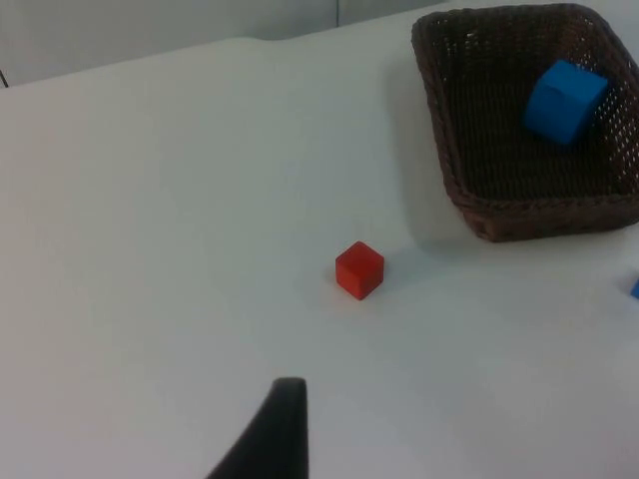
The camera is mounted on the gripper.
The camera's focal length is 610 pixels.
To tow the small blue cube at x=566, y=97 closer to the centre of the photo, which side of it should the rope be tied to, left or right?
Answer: left
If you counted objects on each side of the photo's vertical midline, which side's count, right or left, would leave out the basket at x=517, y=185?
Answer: left
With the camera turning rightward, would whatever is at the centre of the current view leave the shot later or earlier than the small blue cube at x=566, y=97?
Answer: earlier
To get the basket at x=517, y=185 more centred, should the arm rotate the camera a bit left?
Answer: no
